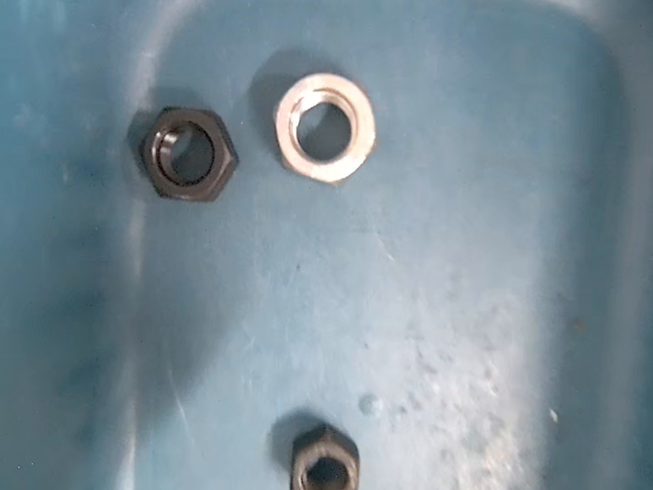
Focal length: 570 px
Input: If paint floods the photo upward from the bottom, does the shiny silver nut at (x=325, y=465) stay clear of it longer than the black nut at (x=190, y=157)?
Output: no
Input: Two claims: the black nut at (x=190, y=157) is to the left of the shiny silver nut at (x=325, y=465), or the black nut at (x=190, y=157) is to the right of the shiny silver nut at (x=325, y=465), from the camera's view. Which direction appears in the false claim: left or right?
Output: right
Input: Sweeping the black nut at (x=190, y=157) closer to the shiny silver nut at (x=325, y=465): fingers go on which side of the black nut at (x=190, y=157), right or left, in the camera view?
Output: left
